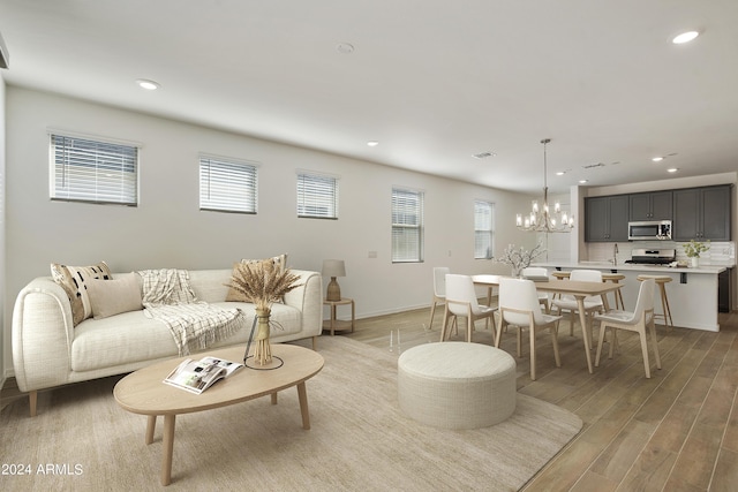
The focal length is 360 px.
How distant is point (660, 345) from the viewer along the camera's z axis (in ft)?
13.9

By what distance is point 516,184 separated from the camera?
7.87 metres

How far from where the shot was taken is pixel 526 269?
4.73 metres

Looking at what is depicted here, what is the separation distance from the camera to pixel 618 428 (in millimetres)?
2291

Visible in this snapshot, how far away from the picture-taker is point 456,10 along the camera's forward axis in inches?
83.0

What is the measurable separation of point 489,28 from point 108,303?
3.64m

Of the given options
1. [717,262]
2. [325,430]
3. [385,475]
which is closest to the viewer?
[385,475]

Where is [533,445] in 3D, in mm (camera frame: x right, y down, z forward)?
(956, 1160, 2086)

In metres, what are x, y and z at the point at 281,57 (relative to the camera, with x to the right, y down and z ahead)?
(-0.65, -1.41, 2.67)

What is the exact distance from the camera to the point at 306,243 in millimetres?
5121

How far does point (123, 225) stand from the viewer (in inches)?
146

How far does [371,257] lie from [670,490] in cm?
452

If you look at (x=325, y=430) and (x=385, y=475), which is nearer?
(x=385, y=475)

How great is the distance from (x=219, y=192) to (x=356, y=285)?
8.03 ft

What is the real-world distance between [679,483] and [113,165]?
5.01m

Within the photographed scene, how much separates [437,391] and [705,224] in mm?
7213

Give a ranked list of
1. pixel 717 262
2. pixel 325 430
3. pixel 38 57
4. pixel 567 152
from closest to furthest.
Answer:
pixel 325 430, pixel 38 57, pixel 567 152, pixel 717 262

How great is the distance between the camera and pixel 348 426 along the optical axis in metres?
2.32

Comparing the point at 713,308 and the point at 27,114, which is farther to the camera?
the point at 713,308

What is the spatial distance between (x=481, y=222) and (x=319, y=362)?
22.1 ft

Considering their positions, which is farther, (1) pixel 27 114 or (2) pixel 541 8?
(1) pixel 27 114

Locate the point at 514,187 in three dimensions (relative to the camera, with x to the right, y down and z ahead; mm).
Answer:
(3327, -1341, 8180)

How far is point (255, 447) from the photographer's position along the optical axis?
2.08 meters
